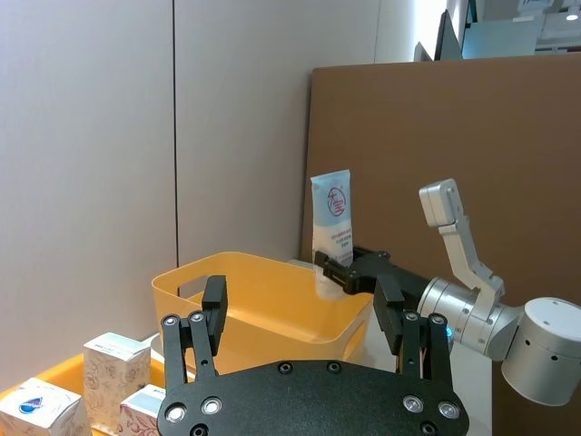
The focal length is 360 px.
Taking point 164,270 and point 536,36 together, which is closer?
point 164,270

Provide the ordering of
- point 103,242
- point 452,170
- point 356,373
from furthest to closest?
point 452,170 > point 103,242 > point 356,373

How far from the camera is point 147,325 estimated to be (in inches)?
23.11

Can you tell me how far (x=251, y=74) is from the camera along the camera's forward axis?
70.9 cm

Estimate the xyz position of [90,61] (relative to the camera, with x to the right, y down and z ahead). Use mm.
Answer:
(-245, -195, 436)

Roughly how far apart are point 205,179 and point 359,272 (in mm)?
349

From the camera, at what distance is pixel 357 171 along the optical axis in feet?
2.898

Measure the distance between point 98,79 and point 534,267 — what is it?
839 millimetres

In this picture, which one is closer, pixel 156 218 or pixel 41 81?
pixel 41 81

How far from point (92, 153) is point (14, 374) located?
28.0cm

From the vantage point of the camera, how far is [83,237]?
463 millimetres

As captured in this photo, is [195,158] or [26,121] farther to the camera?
[195,158]

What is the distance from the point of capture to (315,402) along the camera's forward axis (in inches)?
4.70

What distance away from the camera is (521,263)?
2.416ft

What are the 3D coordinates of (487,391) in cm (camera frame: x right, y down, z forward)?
(28.6, 25.0, 51.3)

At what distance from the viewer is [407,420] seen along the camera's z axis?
115 millimetres

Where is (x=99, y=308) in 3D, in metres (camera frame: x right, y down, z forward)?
(-0.269, 0.125, 0.502)

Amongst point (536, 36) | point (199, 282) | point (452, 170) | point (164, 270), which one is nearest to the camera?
point (164, 270)

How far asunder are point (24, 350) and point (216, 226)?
0.355 metres

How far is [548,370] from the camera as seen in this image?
314 millimetres

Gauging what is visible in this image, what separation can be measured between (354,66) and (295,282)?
0.536m

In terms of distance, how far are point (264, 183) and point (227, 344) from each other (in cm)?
43.3

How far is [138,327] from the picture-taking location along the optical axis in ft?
1.872
